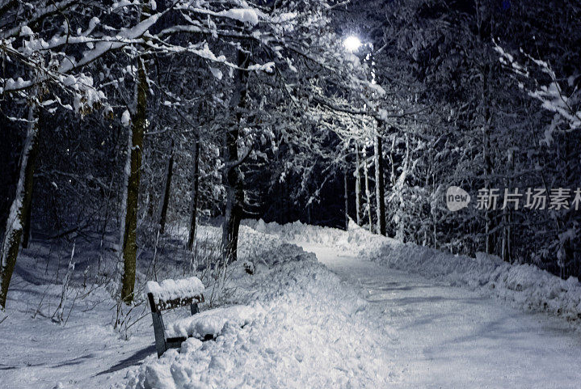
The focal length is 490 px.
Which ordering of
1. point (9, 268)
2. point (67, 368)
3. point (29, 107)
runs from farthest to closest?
point (29, 107), point (9, 268), point (67, 368)

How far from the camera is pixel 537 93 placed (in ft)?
18.1

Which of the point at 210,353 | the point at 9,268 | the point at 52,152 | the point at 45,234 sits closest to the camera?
the point at 210,353

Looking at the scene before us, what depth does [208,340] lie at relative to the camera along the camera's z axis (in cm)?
519

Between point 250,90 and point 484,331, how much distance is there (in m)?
10.2

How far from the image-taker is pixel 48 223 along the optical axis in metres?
15.7

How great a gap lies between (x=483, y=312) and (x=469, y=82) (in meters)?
11.3

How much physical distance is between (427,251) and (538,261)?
3389 millimetres

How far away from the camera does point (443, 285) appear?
1132 cm

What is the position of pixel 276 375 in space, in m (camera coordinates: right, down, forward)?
(-0.12, 1.57, 4.26)

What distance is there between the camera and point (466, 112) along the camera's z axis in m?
18.7

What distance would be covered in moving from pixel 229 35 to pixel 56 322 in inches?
206

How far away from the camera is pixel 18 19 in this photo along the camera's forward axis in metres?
7.96

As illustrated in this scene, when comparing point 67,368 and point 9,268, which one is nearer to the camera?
point 67,368

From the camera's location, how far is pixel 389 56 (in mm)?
21593

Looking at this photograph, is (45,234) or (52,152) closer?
(52,152)

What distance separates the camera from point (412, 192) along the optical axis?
2809 cm

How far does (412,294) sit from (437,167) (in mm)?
14665

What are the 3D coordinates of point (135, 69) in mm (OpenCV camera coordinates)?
(-2080, -1681, 6683)

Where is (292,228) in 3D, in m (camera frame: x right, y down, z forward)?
(0.11, 2.24, 32.46)

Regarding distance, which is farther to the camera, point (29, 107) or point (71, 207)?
point (71, 207)

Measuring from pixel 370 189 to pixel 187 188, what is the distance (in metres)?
21.9

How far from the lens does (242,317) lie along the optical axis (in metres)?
5.60
